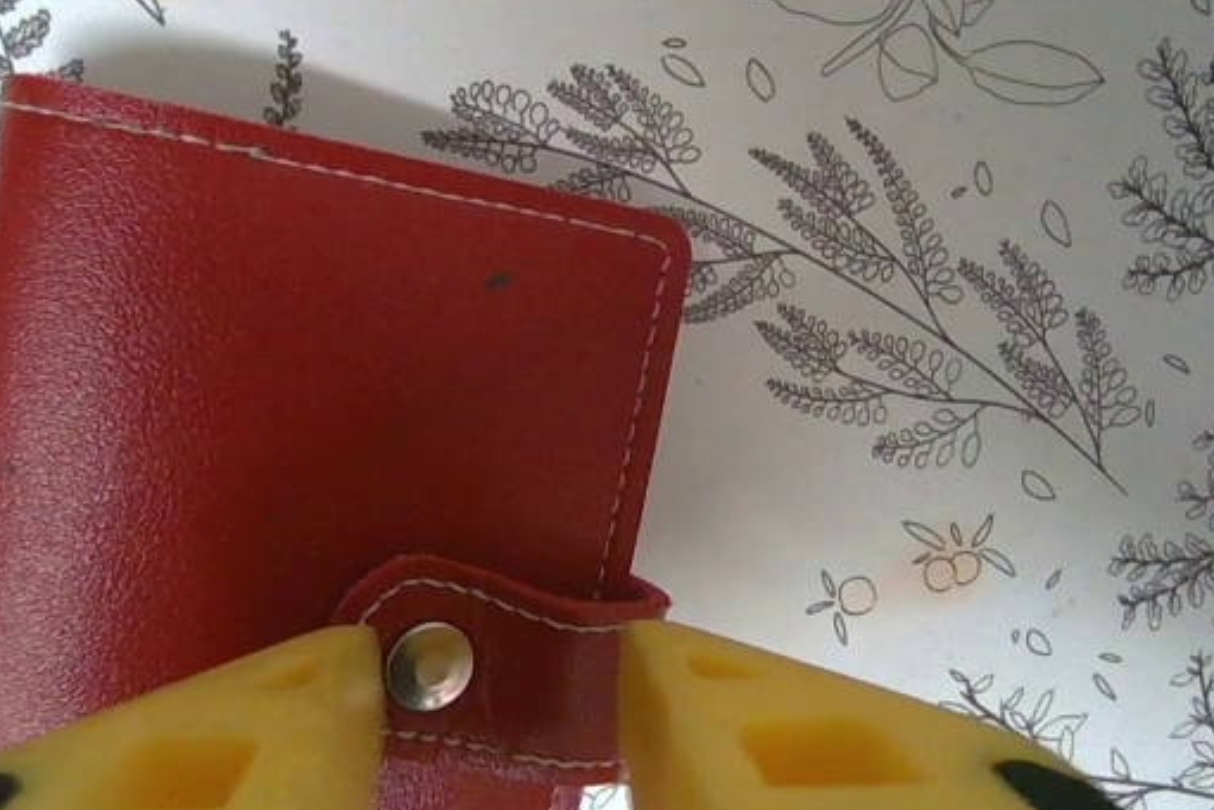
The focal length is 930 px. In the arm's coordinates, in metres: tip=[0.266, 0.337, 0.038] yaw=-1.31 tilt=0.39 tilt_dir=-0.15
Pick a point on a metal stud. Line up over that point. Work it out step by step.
Metal stud: at (424, 663)
Spot straight below the gripper: (501, 666)
Offset right in the image ≈ -0.008 m
Offset up in the image ≈ 0.002 m
Image right, in the arm's axes = (cos(yaw), sin(yaw)) = (cos(-1.31), sin(-1.31)) = (0.258, -0.966)
Image up, in the arm's axes = (-sin(yaw), cos(yaw)) = (0.966, 0.258)
Move = offset right · image right + offset up · image up = -0.008 · (0.258, -0.966) + 0.002 · (0.966, 0.258) = (0.000, 0.008) m
New position = tip + move = (0.266, 0.337) + (0.000, 0.008) = (0.266, 0.345) m
Distance to move = √(0.000² + 0.008²) = 0.008 m
Lined up already (within 0.02 m)? 0.008 < 0.02, so yes
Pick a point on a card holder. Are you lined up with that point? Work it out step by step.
Card holder: at (269, 362)
Spot straight below the gripper: (501, 666)
Offset right in the image ≈ -0.022 m
Offset up in the image ≈ 0.032 m
Image right, in the arm's axes = (cos(yaw), sin(yaw)) = (cos(-1.31), sin(-1.31)) = (0.258, -0.966)
Image up, in the arm's axes = (-sin(yaw), cos(yaw)) = (0.966, 0.258)
Move = offset right · image right + offset up · image up = -0.022 · (0.258, -0.966) + 0.032 · (0.966, 0.258) = (0.025, 0.030) m
New position = tip + move = (0.266, 0.337) + (0.025, 0.030) = (0.291, 0.367) m
Distance to move = √(0.025² + 0.030²) = 0.039 m
Lined up (within 0.02 m)? 0.039 ≥ 0.02, so no
